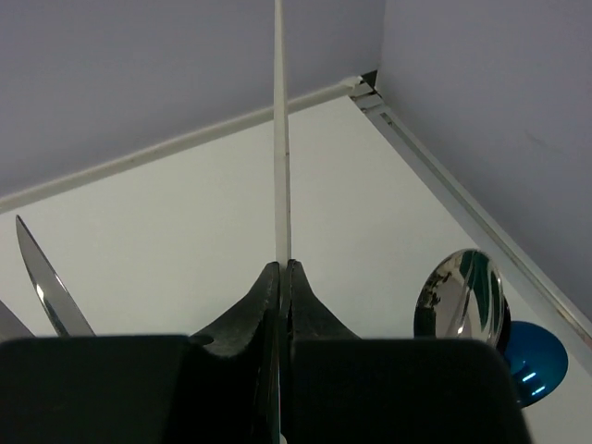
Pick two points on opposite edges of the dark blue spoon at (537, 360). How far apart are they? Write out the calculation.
Actual span: about 3.1 cm
Endpoints: (524, 322), (548, 393)
Span in the image = sqrt((548 - 524)^2 + (393 - 322)^2) = 75 px
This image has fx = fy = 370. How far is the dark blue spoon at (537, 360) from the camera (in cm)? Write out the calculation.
Distance = focal length * actual span / span in the image = 370 * 3.1 / 75 = 15.3 cm
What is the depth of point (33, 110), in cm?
38.7
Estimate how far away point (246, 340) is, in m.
0.072
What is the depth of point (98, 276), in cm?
35.7
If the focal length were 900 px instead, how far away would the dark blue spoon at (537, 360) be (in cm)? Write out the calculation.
Distance = focal length * actual span / span in the image = 900 * 3.1 / 75 = 37.2 cm
